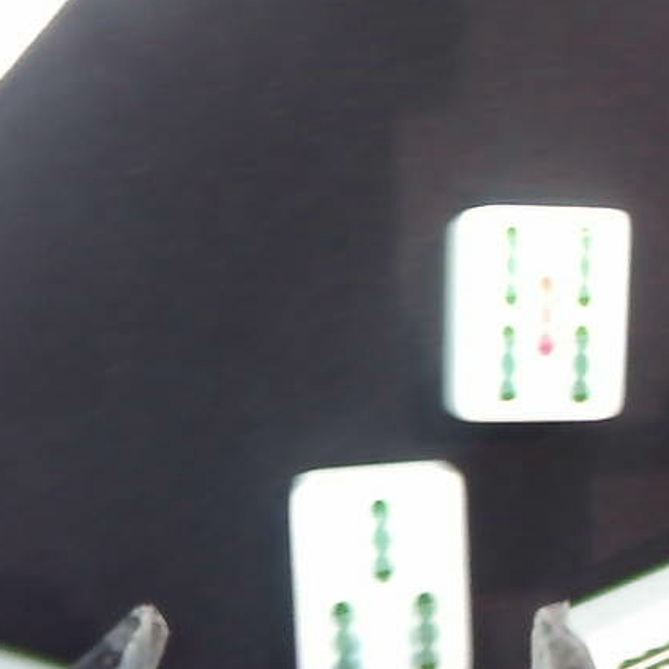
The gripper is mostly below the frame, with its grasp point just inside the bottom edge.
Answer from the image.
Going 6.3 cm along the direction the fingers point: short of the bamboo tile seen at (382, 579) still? No.
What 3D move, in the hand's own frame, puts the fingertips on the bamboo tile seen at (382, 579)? Right 0.3 cm / down 2.9 cm / forward 4.0 cm.
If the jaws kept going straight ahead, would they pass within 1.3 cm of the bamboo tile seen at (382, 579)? No.
